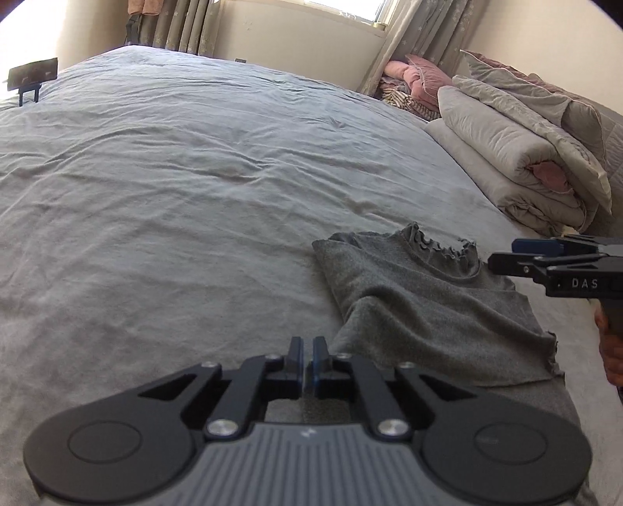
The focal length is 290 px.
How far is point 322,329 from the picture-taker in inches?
8.80

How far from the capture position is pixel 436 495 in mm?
37

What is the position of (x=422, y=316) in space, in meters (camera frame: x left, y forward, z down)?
(-0.098, 0.233, 0.036)

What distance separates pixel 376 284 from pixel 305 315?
0.201ft

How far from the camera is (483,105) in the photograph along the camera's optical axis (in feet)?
2.401

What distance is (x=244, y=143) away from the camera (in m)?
0.420

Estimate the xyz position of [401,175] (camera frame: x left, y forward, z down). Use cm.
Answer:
(-18.2, 51.9, -19.0)

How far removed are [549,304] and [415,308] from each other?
0.391 m

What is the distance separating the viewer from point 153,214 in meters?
0.250

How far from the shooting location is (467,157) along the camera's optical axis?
0.764m

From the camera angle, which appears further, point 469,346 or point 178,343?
point 469,346

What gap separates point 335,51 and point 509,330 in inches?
90.55

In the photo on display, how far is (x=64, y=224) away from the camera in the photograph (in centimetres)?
20.4

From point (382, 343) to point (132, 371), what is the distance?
0.172 meters

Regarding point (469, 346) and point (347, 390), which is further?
point (469, 346)

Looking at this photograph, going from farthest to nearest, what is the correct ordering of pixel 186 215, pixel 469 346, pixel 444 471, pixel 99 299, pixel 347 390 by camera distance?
1. pixel 186 215
2. pixel 469 346
3. pixel 99 299
4. pixel 347 390
5. pixel 444 471

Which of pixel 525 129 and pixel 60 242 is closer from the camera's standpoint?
pixel 60 242

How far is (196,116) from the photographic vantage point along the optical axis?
44.8 centimetres

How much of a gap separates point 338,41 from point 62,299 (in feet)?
7.821

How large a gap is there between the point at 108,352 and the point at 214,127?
0.410 metres

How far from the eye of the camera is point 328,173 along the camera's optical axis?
421mm

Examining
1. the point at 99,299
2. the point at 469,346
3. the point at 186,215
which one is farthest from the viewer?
the point at 186,215

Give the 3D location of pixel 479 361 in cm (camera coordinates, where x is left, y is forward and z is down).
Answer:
(-15.9, 22.6, 8.0)
